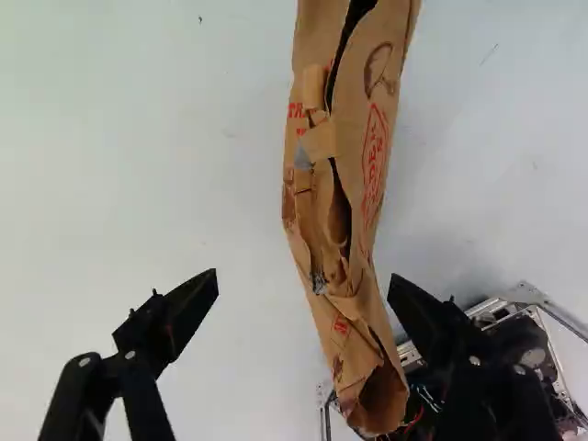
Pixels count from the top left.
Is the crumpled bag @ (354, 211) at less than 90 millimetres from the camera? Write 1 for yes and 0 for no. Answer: 0
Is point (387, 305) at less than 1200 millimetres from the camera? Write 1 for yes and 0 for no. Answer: 1
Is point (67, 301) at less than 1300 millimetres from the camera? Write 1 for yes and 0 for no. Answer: 1
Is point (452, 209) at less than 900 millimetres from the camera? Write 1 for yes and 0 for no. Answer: 1
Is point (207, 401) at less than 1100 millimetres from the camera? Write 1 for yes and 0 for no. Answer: 1
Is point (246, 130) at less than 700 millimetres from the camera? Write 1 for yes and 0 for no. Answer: 1
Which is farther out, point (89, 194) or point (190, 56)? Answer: point (89, 194)
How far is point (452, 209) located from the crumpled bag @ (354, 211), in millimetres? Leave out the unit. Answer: 418
